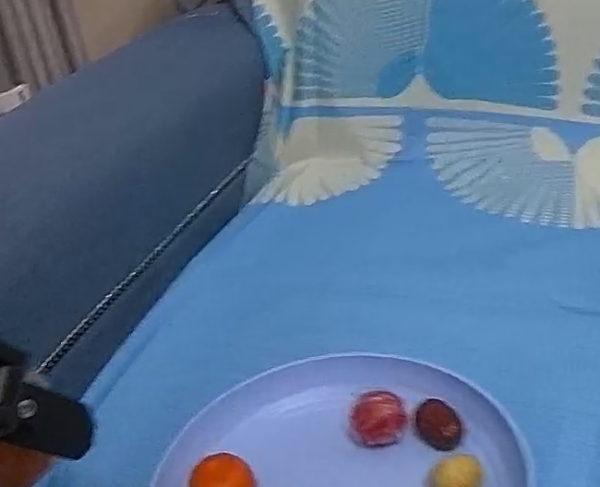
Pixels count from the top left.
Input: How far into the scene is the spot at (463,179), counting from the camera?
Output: The spot at (463,179) sits 24.5 inches from the camera.
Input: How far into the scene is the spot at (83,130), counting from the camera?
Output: The spot at (83,130) sits 21.0 inches from the camera.
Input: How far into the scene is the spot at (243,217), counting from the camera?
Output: The spot at (243,217) sits 25.0 inches from the camera.
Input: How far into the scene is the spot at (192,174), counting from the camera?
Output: The spot at (192,174) sits 23.9 inches from the camera.
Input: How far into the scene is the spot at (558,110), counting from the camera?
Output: The spot at (558,110) sits 24.9 inches from the camera.
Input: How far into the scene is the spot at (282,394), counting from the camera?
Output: The spot at (282,394) sits 16.0 inches from the camera.
